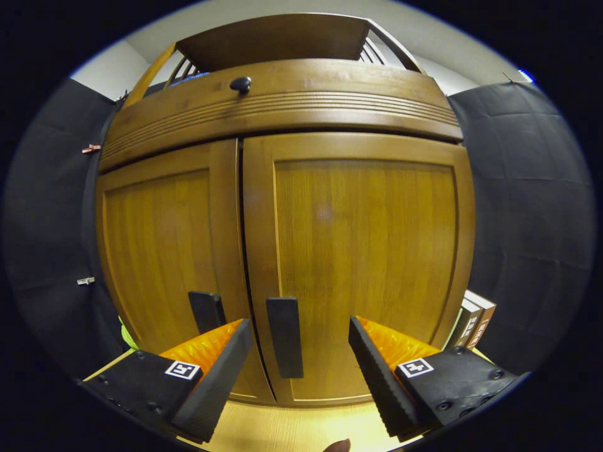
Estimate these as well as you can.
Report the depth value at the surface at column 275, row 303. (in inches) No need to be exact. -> About 7 inches
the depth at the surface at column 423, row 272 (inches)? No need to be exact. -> About 8 inches
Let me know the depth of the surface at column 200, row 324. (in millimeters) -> About 167 millimeters
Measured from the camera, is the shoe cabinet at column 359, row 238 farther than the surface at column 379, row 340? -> Yes
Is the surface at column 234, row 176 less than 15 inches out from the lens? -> Yes
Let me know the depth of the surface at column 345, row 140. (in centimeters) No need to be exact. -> About 19 centimeters
